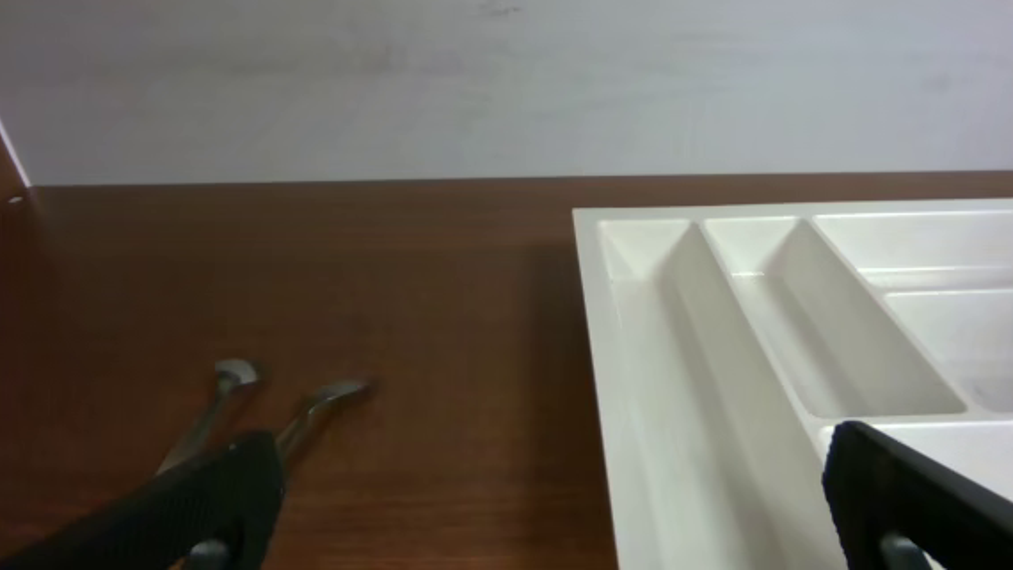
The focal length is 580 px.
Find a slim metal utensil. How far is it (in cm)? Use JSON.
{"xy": [239, 373], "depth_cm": 35.3}
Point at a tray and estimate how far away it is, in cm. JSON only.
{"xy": [980, 372], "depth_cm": 35.6}
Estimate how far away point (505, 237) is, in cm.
50.9
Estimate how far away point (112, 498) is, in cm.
28.3
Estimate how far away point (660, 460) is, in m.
0.304
